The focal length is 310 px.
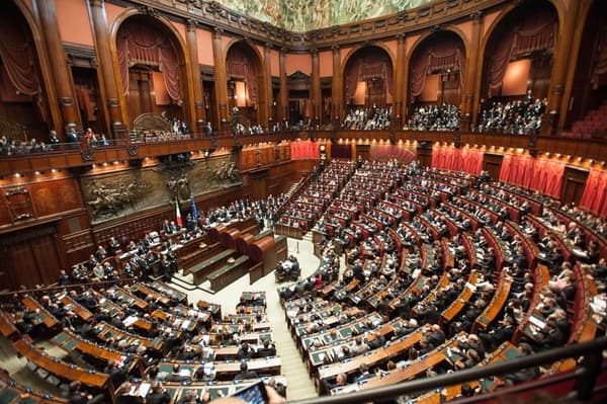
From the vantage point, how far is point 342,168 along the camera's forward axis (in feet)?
67.8

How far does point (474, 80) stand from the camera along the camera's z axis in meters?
16.5

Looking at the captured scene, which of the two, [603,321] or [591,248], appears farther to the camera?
[591,248]

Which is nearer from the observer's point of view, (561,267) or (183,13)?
(561,267)

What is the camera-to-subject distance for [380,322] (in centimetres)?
726

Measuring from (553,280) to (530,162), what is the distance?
8199mm

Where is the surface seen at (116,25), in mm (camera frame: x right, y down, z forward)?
(-7947, -7495, 13242)

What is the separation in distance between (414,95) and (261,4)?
11446 mm

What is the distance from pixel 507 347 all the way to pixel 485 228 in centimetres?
565

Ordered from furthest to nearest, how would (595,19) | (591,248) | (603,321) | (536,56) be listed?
(536,56), (595,19), (591,248), (603,321)

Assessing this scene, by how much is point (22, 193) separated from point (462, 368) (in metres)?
13.4

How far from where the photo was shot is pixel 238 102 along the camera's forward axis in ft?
72.4

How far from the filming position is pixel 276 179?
21.9 metres

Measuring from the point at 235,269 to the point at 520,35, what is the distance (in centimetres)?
1705

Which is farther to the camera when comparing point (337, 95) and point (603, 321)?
point (337, 95)

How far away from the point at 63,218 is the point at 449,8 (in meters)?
20.8

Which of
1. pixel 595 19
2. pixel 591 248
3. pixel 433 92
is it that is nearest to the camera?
pixel 591 248

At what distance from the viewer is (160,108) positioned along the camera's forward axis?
17719 millimetres

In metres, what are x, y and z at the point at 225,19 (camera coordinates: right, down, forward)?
(-4.49, -10.42, 17.80)

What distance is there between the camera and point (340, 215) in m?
15.3

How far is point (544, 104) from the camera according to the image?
1370 cm

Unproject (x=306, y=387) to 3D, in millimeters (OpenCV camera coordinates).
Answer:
(53, 3858, 6480)

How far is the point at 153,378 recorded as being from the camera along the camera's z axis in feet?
19.9
